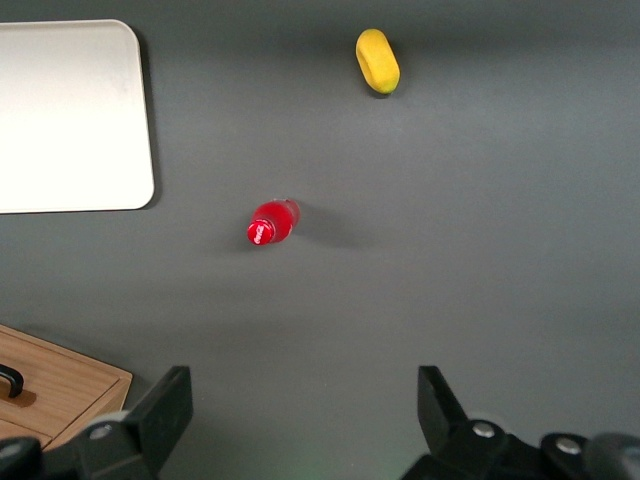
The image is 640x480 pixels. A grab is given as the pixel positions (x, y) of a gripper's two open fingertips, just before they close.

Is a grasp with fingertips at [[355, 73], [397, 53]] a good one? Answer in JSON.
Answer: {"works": true}

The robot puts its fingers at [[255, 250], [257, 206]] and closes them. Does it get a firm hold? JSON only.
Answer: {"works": true}

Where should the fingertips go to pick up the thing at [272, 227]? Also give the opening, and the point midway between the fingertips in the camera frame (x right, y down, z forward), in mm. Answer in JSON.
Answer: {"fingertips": [[244, 213], [292, 237]], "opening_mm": 64, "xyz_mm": [-67, -17, 466]}

